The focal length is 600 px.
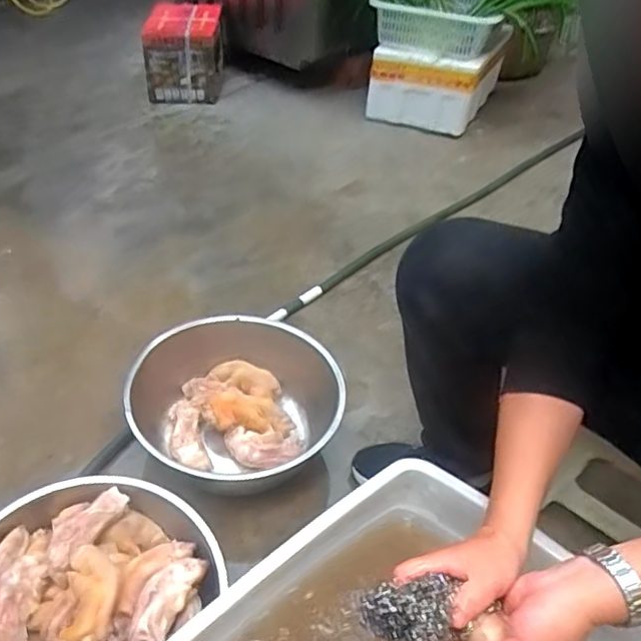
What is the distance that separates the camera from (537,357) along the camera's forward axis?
2.426 feet

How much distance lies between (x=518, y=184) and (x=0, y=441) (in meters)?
1.528

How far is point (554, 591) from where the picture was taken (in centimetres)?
54.2

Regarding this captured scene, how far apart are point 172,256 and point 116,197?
403 millimetres

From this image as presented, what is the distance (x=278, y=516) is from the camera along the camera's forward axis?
3.307 feet

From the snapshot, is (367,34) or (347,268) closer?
(347,268)

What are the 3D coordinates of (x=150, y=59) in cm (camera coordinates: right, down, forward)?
(-58.6, -87.3, 209.0)

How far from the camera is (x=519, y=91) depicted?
2248 mm

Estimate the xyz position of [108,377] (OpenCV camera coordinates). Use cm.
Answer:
(-45.1, 12.0, 121.1)

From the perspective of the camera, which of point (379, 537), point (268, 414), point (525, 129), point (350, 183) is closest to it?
point (379, 537)

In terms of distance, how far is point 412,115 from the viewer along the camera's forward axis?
2.047 metres

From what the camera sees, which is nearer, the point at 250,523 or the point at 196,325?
the point at 250,523

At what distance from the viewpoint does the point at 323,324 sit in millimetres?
1396

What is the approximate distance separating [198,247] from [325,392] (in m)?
0.592

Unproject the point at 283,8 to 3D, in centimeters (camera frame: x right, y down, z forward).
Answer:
(-14.0, -101.4, 212.8)

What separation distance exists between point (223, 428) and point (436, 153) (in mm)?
1213

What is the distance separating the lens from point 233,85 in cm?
218.3

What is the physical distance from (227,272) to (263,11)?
3.645ft

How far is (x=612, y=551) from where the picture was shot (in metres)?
0.556

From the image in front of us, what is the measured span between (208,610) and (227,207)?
129.9 centimetres

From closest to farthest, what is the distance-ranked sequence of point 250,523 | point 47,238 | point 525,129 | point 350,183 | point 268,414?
point 250,523 < point 268,414 < point 47,238 < point 350,183 < point 525,129

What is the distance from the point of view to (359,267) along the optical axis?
1.548 metres

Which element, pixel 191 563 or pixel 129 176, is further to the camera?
pixel 129 176
